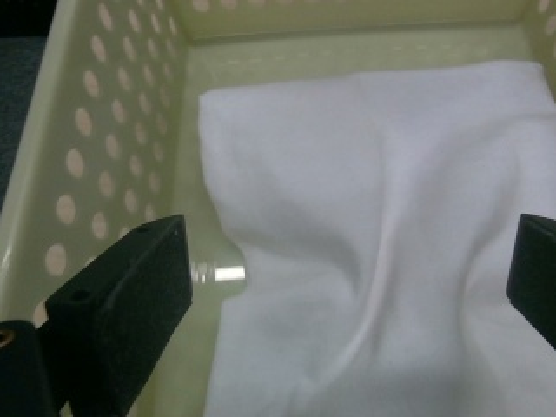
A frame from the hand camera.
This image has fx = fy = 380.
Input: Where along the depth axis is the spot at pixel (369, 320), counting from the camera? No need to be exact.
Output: 12 cm
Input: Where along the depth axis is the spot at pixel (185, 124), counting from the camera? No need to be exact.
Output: 20 cm
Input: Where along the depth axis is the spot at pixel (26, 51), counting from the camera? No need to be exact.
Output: 121 cm
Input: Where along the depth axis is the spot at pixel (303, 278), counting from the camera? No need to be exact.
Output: 14 cm
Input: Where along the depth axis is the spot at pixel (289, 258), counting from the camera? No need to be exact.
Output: 15 cm
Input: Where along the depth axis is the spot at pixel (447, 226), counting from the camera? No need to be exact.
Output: 13 cm
